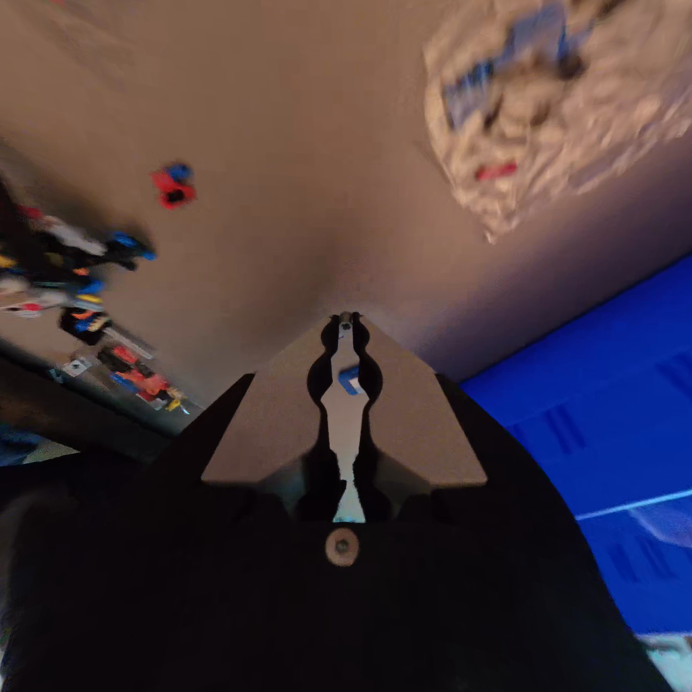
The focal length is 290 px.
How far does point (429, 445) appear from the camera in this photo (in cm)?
7.2

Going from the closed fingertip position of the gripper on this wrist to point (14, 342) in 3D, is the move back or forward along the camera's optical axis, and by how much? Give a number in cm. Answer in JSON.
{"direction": "forward", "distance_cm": 7.0}

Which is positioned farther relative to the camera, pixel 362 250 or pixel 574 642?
pixel 362 250

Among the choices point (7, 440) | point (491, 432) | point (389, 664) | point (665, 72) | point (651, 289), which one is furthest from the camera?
point (7, 440)

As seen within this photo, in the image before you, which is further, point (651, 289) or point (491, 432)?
point (651, 289)

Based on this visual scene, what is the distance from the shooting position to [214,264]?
0.554ft

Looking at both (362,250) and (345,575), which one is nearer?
(345,575)

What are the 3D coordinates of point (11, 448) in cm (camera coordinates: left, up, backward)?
(48.5, -14.9, -42.1)

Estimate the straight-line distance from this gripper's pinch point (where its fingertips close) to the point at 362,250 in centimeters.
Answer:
3.8

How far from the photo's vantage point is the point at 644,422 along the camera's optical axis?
113 mm

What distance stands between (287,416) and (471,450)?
0.048m

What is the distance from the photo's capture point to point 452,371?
205 mm

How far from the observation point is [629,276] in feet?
0.501

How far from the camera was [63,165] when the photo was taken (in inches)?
5.58

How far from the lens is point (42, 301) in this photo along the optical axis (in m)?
0.133

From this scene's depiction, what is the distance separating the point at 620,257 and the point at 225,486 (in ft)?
0.656

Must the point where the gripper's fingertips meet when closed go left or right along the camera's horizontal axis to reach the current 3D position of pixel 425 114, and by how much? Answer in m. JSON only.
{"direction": "right", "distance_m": 0.032}

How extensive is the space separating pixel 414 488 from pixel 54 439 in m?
0.358

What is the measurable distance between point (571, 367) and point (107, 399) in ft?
1.133

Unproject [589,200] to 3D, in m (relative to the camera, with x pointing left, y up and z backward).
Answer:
(-0.111, 0.066, -0.132)

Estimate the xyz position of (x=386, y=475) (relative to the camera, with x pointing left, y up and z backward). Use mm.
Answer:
(-10, -31, -70)

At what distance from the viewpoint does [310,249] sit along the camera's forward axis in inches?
6.23

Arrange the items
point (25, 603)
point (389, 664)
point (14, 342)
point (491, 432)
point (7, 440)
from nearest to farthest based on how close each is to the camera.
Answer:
point (389, 664)
point (491, 432)
point (25, 603)
point (14, 342)
point (7, 440)

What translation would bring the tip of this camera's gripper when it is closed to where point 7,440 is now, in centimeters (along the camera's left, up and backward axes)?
(47.7, -14.8, -25.6)

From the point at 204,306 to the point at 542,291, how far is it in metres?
0.202

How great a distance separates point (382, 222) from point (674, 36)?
0.372ft

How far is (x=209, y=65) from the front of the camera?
114mm
